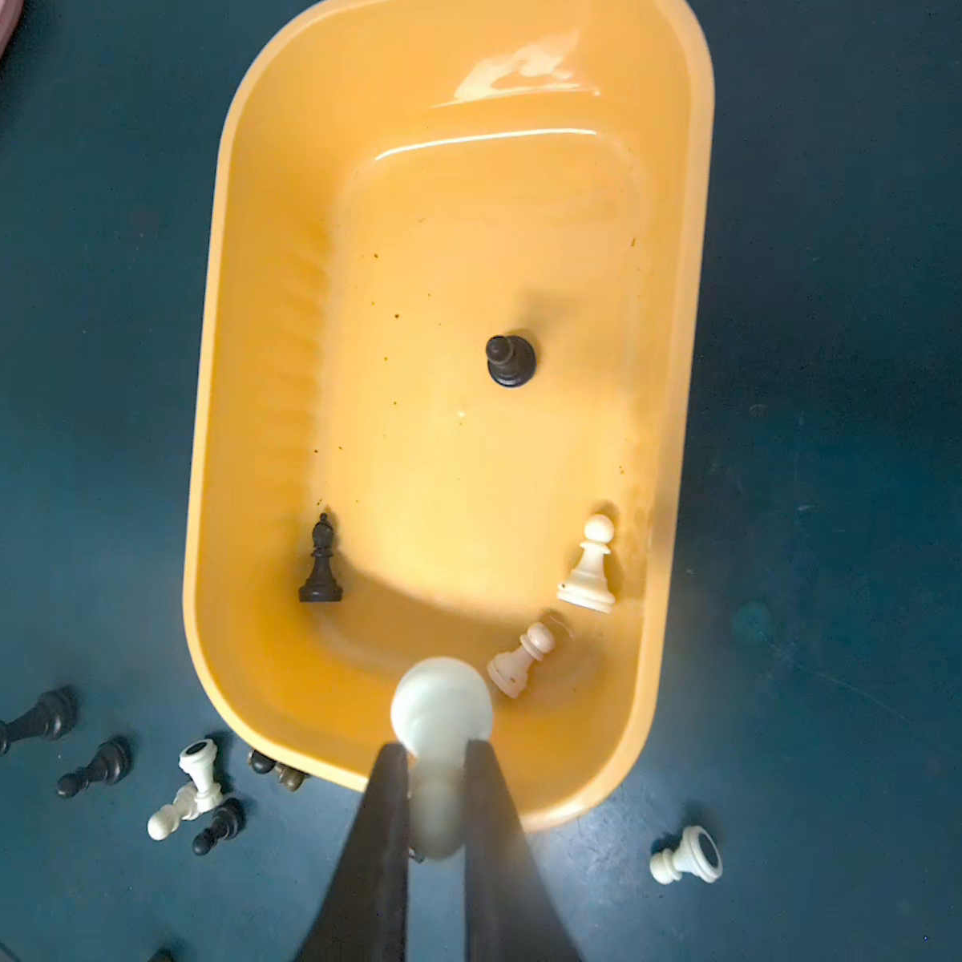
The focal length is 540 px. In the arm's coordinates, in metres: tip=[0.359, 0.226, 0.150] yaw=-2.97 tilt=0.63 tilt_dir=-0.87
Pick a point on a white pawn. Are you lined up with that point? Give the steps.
White pawn: pixel (582, 589)
Spot straight below the gripper: (528, 634)
Offset right in the image: about 0.021 m
Offset up in the image: about 0.019 m
Image right, in the arm's axes = (cos(yaw), sin(yaw)) = (cos(-2.97), sin(-2.97)) = (-0.985, -0.171)
Image up, in the arm's axes = (-sin(yaw), cos(yaw)) = (0.171, -0.985)
Move = offset right * image right + offset up * image up = 0.021 * (-0.985, -0.171) + 0.019 * (0.171, -0.985) = (-0.017, -0.022) m
New position = tip + move = (0.359, 0.226) + (-0.017, -0.022) = (0.342, 0.204) m
Length of the move = sqrt((-0.017)^2 + (-0.022)^2) = 0.028 m
Lined up (within 0.02 m)? 0.028 >= 0.02, so no
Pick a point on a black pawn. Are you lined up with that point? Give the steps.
Black pawn: pixel (112, 759)
Spot straight below the gripper: (528, 634)
Offset right in the image: about -0.225 m
Offset up in the image: about -0.082 m
Image right, in the arm's axes = (cos(yaw), sin(yaw)) = (cos(-2.97), sin(-2.97)) = (-0.985, -0.171)
Image up, in the arm's axes = (-sin(yaw), cos(yaw)) = (0.171, -0.985)
Move = offset right * image right + offset up * image up = -0.225 * (-0.985, -0.171) + (-0.082) * (0.171, -0.985) = (0.208, 0.119) m
New position = tip + move = (0.359, 0.226) + (0.208, 0.119) = (0.567, 0.345) m
Length of the move = sqrt(0.208^2 + 0.119^2) = 0.240 m
Lined up (within 0.02 m)? 0.240 >= 0.02, so no
